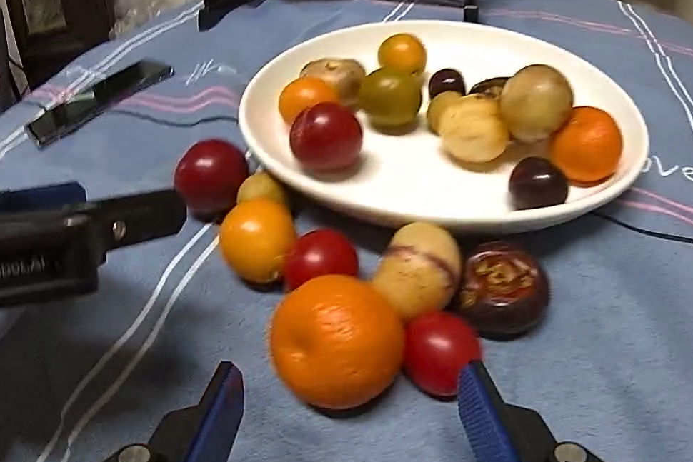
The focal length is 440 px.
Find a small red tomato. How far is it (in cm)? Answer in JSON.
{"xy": [440, 341], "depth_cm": 14.4}
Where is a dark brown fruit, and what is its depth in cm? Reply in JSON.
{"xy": [504, 296], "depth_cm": 16.0}
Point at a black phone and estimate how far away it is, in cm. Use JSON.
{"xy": [63, 119], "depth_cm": 33.5}
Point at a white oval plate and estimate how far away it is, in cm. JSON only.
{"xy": [404, 180], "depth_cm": 23.2}
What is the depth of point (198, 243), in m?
0.217
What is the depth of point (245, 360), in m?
0.169
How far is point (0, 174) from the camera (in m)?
0.296
